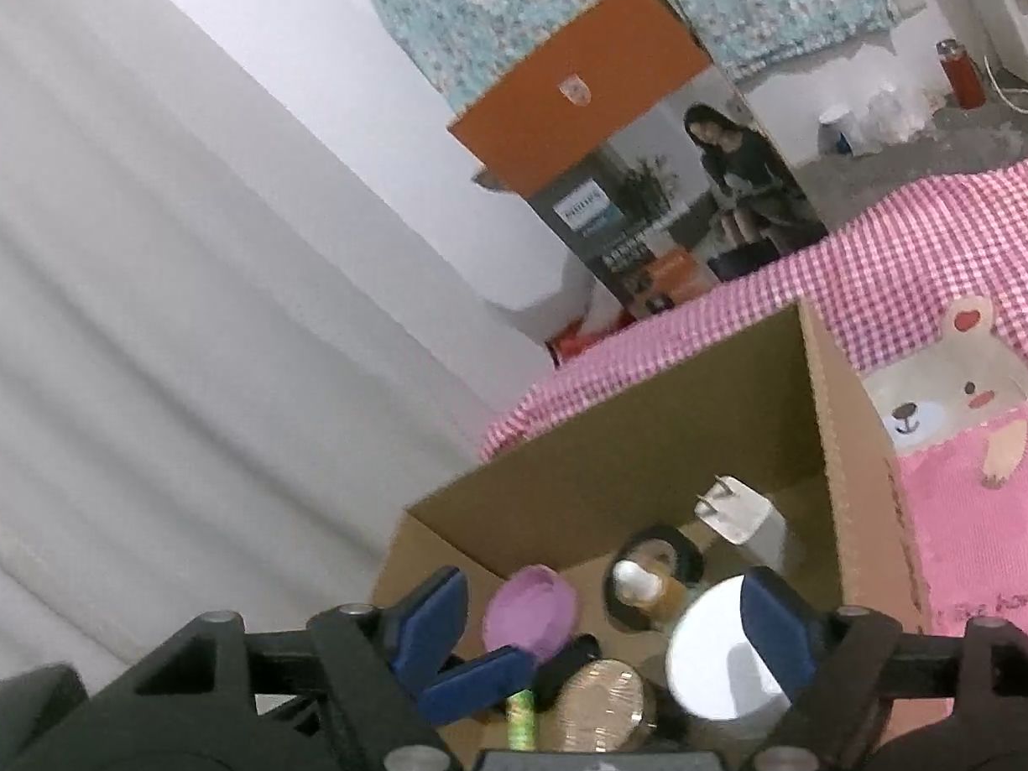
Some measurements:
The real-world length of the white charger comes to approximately 2.4 inches.
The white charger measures 1.1 inches across.
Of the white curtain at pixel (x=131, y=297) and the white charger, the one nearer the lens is the white charger.
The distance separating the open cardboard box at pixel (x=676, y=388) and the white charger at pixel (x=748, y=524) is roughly 3.1 inches.
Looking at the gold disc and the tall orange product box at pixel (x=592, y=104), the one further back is the tall orange product box.
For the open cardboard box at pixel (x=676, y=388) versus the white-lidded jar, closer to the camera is the white-lidded jar.
